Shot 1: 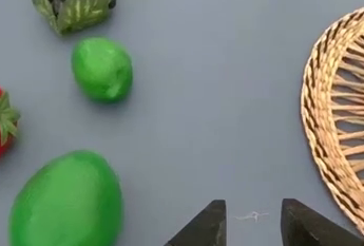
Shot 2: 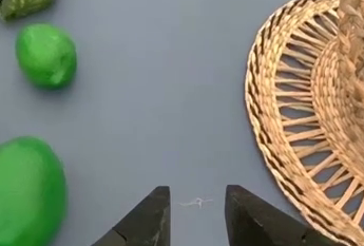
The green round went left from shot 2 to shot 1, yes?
No

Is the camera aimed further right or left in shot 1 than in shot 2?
Left

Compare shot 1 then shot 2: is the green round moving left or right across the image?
Left

